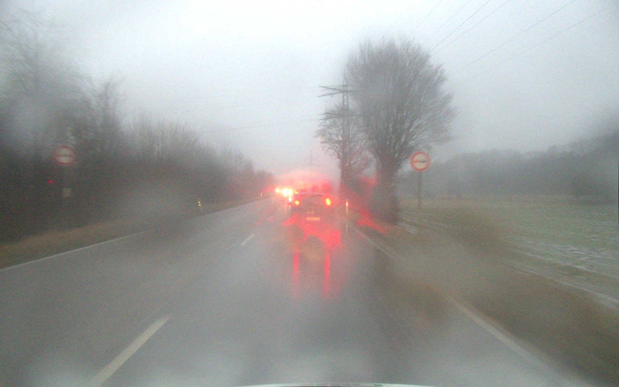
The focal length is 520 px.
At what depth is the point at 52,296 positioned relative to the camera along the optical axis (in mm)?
7601

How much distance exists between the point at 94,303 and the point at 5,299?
4.42 ft

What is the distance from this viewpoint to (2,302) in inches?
274

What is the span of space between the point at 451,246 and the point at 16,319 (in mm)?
9474

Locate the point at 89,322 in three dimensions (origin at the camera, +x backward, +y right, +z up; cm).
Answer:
(-600, -259, -145)

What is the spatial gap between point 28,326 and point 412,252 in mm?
9389

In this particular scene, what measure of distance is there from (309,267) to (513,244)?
19.4 m

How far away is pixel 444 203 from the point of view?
1539 cm

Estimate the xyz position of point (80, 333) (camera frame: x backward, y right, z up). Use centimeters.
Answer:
(-564, -253, -148)

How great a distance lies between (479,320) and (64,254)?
9574 millimetres

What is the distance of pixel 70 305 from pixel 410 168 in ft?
35.3

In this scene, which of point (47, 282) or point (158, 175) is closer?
point (47, 282)

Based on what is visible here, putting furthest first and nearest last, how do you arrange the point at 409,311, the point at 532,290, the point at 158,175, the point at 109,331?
the point at 158,175
the point at 409,311
the point at 532,290
the point at 109,331

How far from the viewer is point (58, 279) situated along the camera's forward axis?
896 cm

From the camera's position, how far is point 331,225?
18343 mm

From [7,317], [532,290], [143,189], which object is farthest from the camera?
[143,189]

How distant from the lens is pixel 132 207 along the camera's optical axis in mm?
29862

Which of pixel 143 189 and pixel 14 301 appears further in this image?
pixel 143 189

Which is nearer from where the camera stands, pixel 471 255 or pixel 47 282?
pixel 47 282

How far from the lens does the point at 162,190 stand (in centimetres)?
4372

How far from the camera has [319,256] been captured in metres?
18.2

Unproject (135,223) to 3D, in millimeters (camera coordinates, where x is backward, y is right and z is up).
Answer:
(-21689, -7440, -1340)

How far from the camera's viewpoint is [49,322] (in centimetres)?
594
